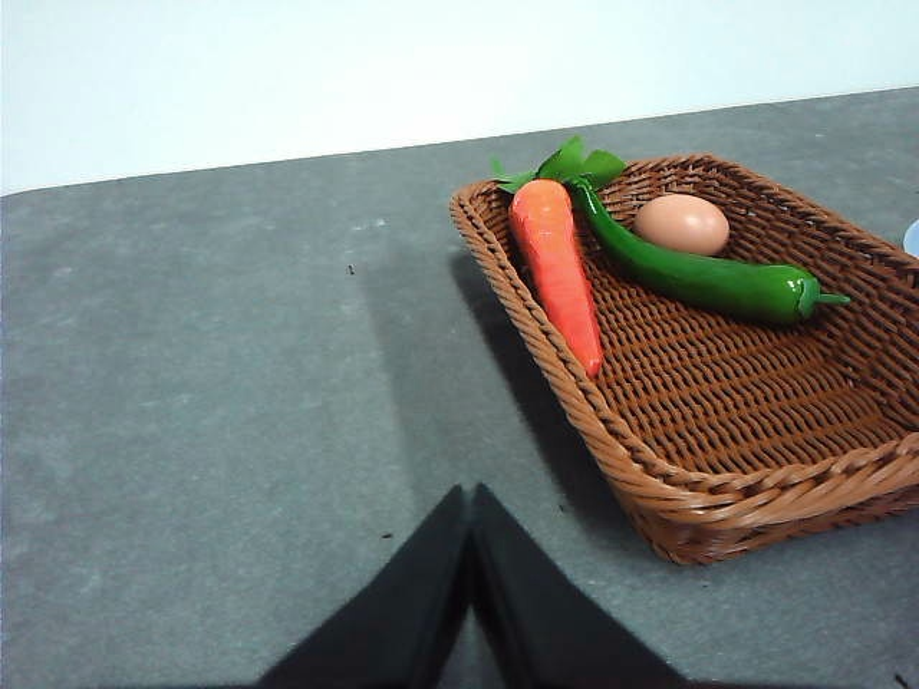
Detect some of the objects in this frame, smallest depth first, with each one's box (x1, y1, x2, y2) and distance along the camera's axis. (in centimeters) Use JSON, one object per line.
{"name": "brown wicker basket", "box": [451, 155, 919, 563], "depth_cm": 29.3}
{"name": "green chili pepper", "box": [564, 177, 849, 324], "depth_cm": 33.6}
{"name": "orange carrot", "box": [510, 178, 603, 378], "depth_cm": 37.8}
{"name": "brown egg", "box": [635, 194, 729, 256], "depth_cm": 40.4}

